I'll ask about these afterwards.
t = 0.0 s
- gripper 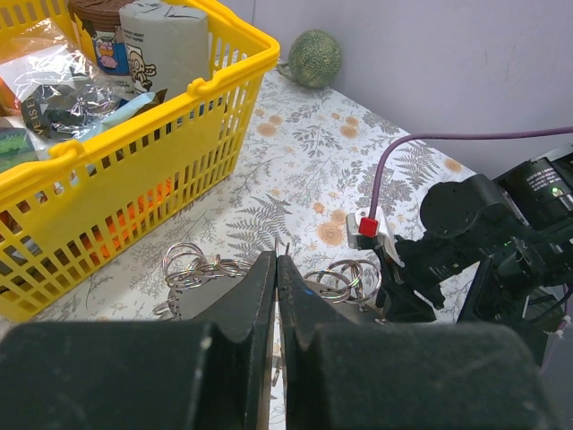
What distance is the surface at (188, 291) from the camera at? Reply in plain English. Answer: Its depth is about 47.5 centimetres.
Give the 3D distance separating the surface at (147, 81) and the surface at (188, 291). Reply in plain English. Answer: It comes to 28.3 centimetres.
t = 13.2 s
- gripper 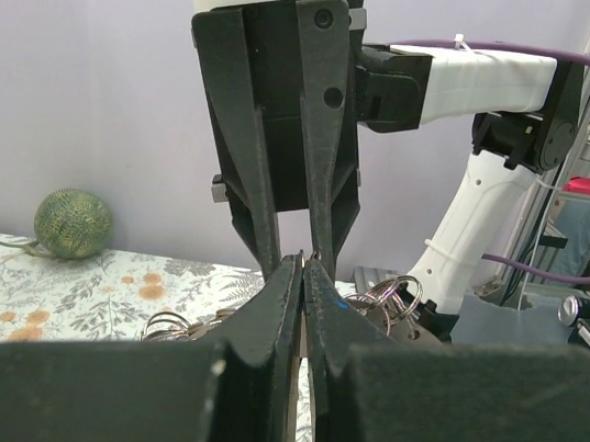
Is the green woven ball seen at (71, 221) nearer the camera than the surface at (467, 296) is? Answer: yes
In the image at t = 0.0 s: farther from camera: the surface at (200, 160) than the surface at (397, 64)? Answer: no
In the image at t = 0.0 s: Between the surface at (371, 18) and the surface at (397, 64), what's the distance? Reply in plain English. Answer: Approximately 11.1 centimetres.
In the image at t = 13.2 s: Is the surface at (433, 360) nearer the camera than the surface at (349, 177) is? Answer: yes
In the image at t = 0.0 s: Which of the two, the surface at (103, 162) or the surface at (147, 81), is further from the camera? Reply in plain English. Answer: The surface at (147, 81) is deeper.
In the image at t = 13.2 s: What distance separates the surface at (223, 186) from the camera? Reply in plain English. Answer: The depth is 22.4 centimetres.
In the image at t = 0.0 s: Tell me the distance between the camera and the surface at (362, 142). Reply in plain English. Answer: I'd estimate 74.8 centimetres.
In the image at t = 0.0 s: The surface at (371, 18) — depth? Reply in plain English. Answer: Somewhere near 73.8 centimetres.
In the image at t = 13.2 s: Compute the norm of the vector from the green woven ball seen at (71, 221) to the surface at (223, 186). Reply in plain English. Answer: About 57.2 centimetres apart.
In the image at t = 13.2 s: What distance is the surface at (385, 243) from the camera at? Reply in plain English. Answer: I'd say 84.2 centimetres.
